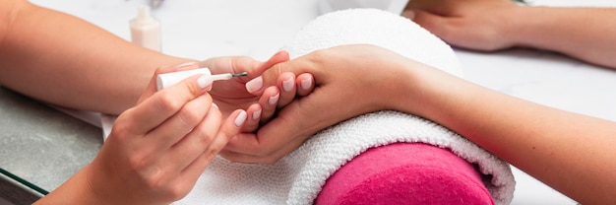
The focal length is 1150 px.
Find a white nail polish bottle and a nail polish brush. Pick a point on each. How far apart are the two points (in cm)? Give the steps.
White nail polish bottle: pixel (146, 30), depth ≈ 101.9 cm
Nail polish brush: pixel (188, 73), depth ≈ 76.1 cm
Offset in the image plane ≈ 7.9 cm
Depth offset = 101.9 - 76.1 = 25.8 cm
Straight-line distance = sqrt(offset in the image plane^2 + depth offset^2) = sqrt(7.9^2 + 25.8^2) = 27.0 cm
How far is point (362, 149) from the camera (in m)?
0.77
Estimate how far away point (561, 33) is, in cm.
111.0
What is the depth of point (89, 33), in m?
0.97
